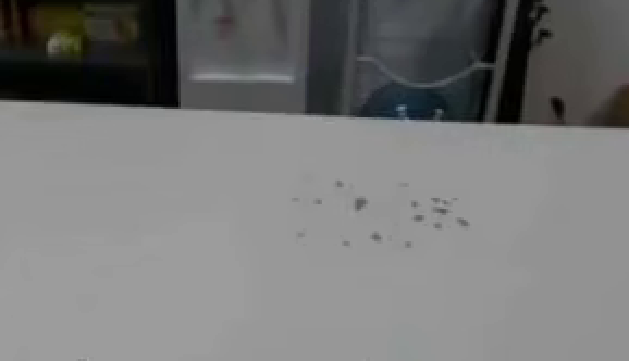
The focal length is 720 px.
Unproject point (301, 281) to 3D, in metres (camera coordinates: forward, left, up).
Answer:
(0.434, 0.009, -0.061)

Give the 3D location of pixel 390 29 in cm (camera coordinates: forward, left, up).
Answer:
(195.2, -18.7, 39.1)

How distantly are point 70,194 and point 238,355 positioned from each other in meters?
0.207

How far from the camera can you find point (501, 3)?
1.862 metres

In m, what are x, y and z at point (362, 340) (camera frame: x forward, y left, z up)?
(0.393, -0.024, -0.086)

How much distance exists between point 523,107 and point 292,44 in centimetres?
72.0

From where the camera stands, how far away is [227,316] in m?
0.399

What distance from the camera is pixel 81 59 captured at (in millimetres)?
1715

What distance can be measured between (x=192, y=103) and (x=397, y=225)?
4.064ft

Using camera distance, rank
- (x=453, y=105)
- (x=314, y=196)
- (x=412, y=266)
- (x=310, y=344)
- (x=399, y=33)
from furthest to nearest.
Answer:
(x=399, y=33) → (x=453, y=105) → (x=314, y=196) → (x=412, y=266) → (x=310, y=344)

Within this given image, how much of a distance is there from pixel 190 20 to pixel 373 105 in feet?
1.700

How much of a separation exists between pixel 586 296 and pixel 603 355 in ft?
0.169

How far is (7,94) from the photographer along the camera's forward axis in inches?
75.29

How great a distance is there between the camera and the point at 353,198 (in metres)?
0.527

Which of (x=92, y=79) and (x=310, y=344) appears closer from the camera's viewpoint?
(x=310, y=344)

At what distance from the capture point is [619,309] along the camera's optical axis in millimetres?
435

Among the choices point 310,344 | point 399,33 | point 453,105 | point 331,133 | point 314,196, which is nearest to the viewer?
point 310,344

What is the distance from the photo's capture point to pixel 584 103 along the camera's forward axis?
2.048 meters

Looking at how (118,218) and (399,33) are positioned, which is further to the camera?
(399,33)

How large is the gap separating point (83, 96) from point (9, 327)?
1679mm

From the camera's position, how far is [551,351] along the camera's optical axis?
397 millimetres

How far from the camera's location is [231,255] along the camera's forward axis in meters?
0.452

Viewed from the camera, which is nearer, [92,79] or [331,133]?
[331,133]
